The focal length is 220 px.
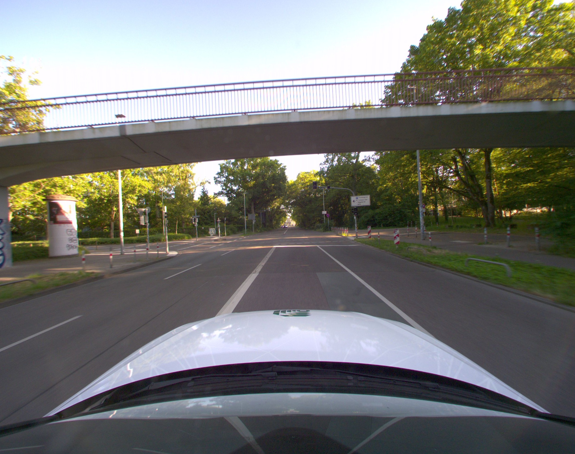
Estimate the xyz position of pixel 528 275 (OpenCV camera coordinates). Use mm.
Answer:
(5966, 1181, 5525)

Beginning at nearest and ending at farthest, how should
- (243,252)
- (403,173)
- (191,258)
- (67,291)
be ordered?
(67,291) < (191,258) < (243,252) < (403,173)

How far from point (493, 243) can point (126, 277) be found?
17.2 metres

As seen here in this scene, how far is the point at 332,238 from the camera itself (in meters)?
23.3

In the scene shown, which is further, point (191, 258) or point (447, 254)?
point (191, 258)

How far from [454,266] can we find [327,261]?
13.6 ft

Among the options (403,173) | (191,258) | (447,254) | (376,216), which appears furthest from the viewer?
(376,216)

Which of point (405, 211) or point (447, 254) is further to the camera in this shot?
point (405, 211)

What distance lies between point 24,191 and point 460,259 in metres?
25.1

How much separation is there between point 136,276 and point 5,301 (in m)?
3.21

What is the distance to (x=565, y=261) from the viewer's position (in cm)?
702

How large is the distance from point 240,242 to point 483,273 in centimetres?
2068

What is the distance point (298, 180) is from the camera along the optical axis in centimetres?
6910

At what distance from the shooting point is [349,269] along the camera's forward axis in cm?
745

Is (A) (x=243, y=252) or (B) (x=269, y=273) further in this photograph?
(A) (x=243, y=252)

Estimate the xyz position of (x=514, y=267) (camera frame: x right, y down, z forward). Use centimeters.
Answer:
(660, 115, 649)

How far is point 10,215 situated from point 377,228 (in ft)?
130

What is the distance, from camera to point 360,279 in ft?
20.1

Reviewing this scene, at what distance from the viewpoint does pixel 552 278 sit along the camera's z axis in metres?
5.27

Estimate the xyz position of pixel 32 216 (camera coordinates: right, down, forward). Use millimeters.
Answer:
(-19793, -816, 17506)

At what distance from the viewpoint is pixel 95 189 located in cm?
3428

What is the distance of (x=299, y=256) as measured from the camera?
10829 millimetres

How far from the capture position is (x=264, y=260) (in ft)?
32.1
